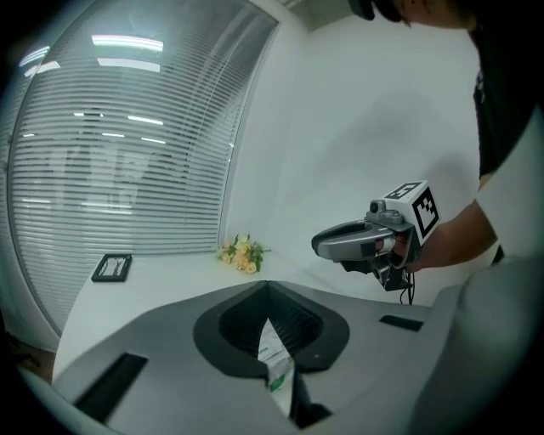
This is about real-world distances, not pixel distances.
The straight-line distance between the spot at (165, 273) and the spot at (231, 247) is 29.5 centimetres.
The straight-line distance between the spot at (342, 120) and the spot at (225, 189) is 64.6 centimetres.
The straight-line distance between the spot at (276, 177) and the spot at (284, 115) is 40.5 centimetres.
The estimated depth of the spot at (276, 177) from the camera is 76.8 centimetres.
